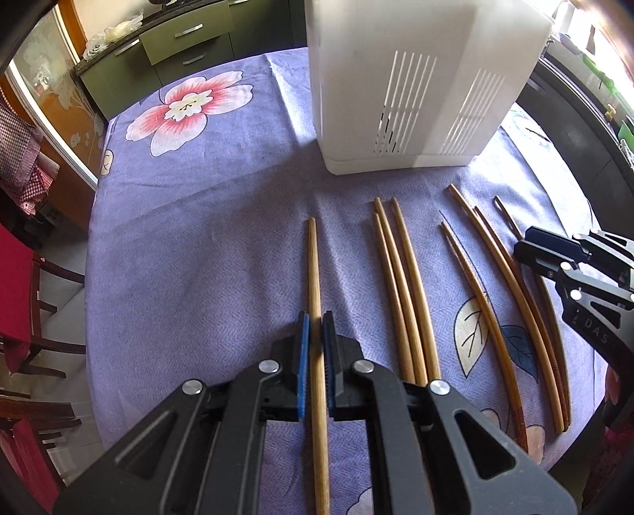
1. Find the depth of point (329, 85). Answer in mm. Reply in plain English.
Somewhere near 95 mm.
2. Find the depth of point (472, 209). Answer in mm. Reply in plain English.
Somewhere near 149 mm.
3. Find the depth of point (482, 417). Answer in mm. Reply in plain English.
Somewhere near 49 mm.
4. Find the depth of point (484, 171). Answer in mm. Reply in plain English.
Somewhere near 168 mm.
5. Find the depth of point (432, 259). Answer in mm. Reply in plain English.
Somewhere near 140 mm.
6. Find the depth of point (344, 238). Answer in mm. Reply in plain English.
Somewhere near 146 mm.
